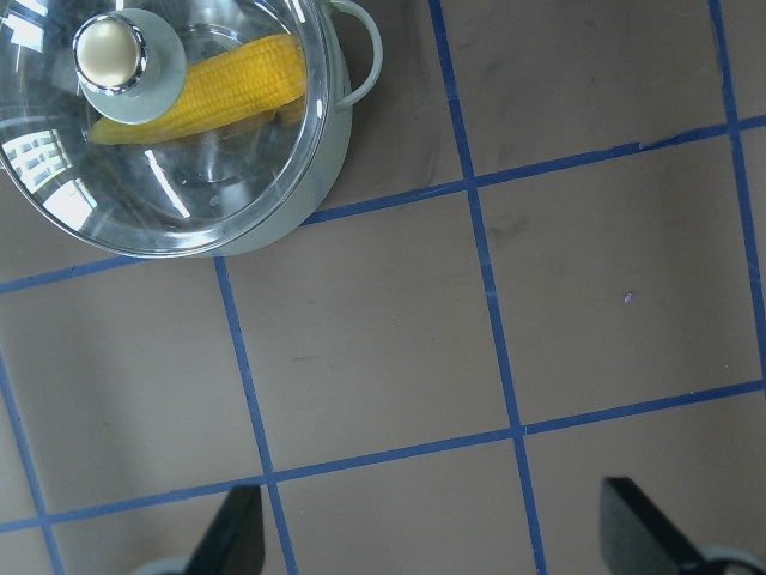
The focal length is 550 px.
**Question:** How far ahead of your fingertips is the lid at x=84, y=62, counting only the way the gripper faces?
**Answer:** About 16.9 centimetres.

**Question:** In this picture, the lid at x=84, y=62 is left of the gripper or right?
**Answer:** Left.

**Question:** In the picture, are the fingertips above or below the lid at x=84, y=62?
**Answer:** Below.

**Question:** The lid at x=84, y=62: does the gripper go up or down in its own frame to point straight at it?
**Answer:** Up.

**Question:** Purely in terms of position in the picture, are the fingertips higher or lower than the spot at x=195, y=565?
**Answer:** Higher.

